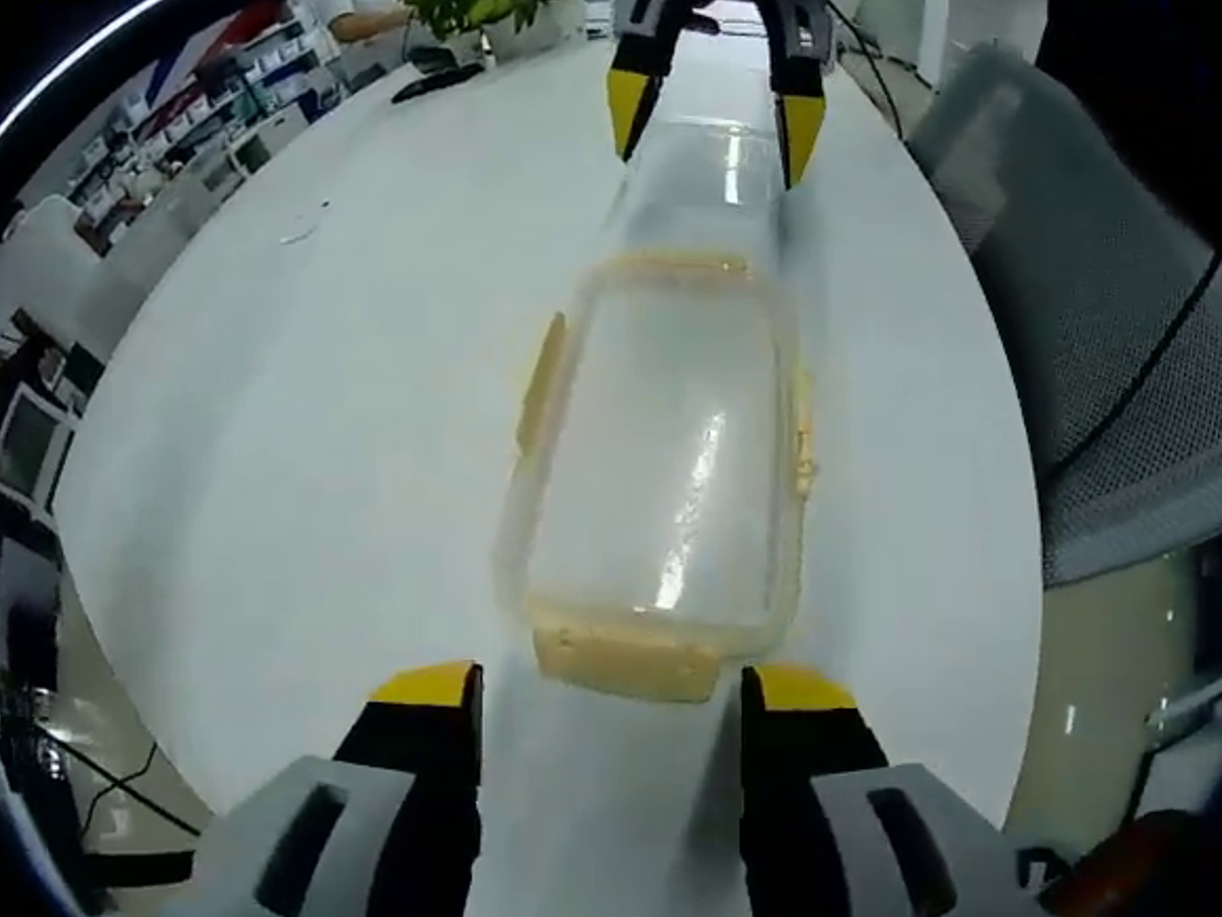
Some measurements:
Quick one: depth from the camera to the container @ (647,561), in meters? 0.157 m or so.
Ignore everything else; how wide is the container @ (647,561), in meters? Around 0.116 m across.
